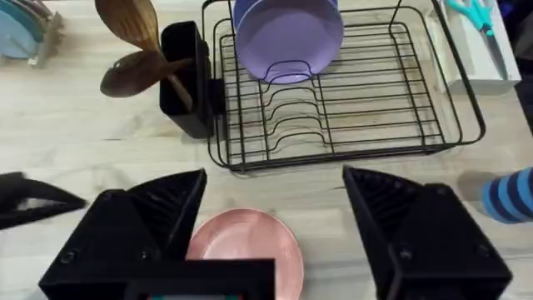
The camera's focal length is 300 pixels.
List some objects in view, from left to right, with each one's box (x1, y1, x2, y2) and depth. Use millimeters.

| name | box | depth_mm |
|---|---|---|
| blue plate | [0, 11, 38, 58] | 504 |
| wooden spoon | [95, 0, 192, 112] | 387 |
| wooden spoon | [100, 50, 192, 98] | 313 |
| black utensil holder | [159, 21, 213, 138] | 476 |
| pink plate | [187, 209, 303, 300] | 465 |
| black wire dish rack | [202, 0, 486, 172] | 565 |
| purple bowl | [236, 0, 343, 83] | 502 |
| white box | [426, 0, 521, 95] | 512 |
| teal scissors | [446, 0, 508, 80] | 542 |
| blue striped cup | [481, 168, 533, 223] | 436 |

